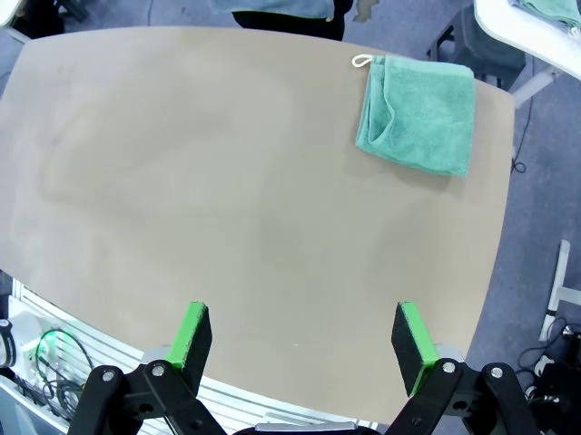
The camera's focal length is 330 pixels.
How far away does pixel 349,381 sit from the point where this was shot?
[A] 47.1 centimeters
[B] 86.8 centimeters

[A] 47.1 centimeters

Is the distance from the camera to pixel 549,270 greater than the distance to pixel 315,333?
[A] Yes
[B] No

[A] Yes

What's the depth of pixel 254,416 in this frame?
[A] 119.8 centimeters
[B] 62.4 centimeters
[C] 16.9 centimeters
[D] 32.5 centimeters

[B] 62.4 centimeters

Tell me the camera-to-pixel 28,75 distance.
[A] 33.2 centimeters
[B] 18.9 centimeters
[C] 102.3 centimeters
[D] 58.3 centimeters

[D] 58.3 centimeters

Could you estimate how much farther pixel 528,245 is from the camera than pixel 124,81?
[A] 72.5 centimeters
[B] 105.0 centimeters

[A] 72.5 centimeters

